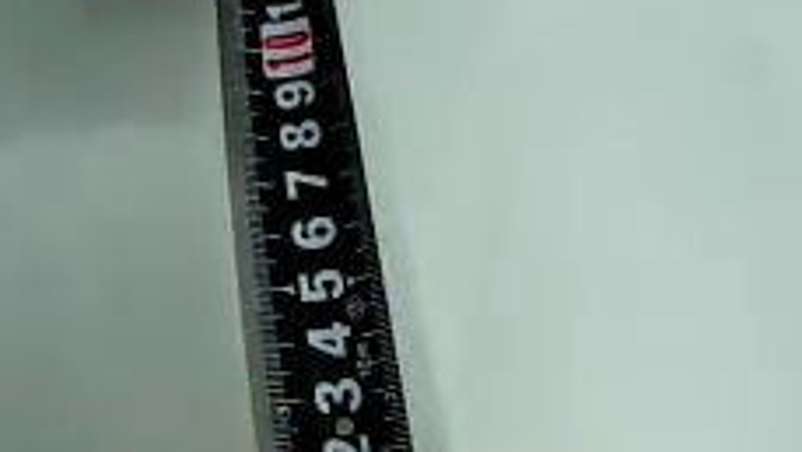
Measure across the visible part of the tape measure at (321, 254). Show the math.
True size ~ 2.2 cm
Opposite edges: (246, 264), (375, 248)
Size in pixels = sqrt((375 - 246)**2 + (264 - 248)**2) = 130 px
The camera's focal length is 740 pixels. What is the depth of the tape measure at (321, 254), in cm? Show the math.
Depth = focal length * true size / size in pixels = 740 * 2.2 / 130 = 12.5 cm
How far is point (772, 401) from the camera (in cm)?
13.1
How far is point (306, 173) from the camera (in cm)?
12.8
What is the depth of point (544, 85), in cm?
15.9
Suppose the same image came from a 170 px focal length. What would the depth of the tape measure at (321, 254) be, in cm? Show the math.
Depth = focal length * true size / size in pixels = 170 * 2.2 / 130 = 2.9 cm
